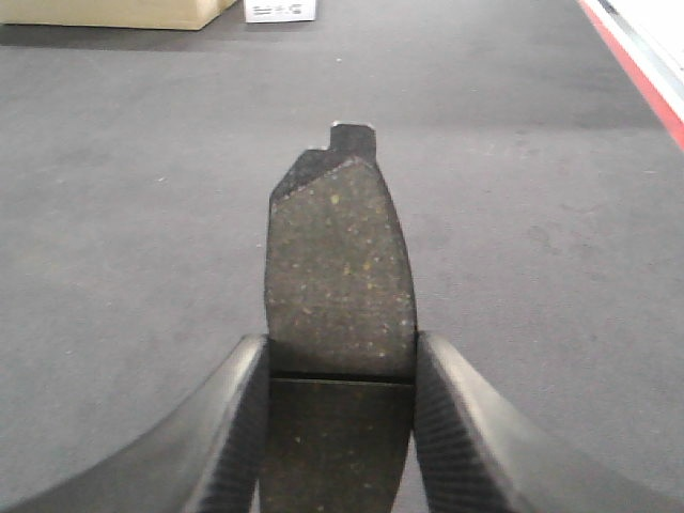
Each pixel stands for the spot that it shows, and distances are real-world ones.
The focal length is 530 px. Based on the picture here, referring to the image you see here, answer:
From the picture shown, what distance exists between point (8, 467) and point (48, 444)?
2.6 centimetres

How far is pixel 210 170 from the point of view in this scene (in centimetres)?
62.9

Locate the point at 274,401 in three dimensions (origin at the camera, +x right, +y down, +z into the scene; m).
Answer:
(-0.015, 0.036, 0.121)

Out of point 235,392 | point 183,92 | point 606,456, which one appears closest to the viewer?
point 235,392

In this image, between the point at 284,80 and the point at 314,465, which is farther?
the point at 284,80

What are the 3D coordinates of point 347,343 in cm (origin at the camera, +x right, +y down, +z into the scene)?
(0.1, 2.3, 12.0)

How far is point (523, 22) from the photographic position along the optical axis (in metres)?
1.008

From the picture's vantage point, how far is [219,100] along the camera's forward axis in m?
0.783

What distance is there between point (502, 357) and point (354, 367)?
30.7cm

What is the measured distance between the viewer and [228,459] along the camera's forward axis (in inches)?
3.18

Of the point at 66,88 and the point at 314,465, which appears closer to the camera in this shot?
the point at 314,465

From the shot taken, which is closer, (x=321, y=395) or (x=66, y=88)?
(x=321, y=395)

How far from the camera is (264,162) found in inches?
25.12

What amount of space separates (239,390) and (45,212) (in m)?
0.563

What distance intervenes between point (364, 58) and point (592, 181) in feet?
1.522

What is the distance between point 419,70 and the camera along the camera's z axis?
2.795 ft

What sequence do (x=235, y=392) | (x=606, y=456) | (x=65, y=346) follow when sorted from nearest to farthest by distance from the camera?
(x=235, y=392), (x=606, y=456), (x=65, y=346)

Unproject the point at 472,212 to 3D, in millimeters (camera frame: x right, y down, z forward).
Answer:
(134, -31, 542)

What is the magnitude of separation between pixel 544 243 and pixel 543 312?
0.093 m

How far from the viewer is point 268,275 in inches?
4.75

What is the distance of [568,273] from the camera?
0.467 m

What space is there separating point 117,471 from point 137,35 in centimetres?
110.6

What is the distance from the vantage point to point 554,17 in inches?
40.26
